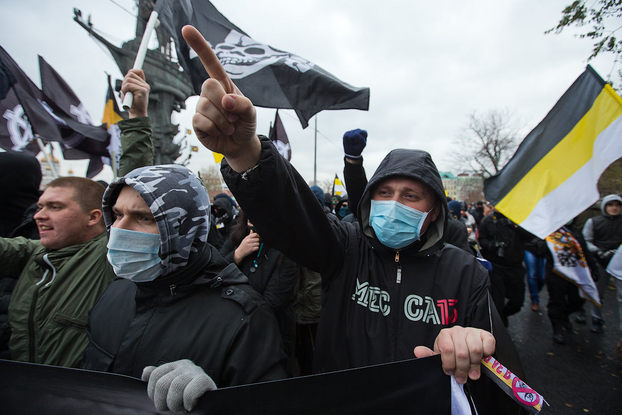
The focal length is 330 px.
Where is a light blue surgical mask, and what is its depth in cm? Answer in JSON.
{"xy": [396, 223], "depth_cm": 80.0}
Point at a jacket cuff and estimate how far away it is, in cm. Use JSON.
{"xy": [254, 172], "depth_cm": 58.1}
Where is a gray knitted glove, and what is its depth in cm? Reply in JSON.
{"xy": [176, 385], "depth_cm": 48.7}
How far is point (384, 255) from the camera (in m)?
0.82
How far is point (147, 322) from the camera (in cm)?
69.8
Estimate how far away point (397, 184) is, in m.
0.84
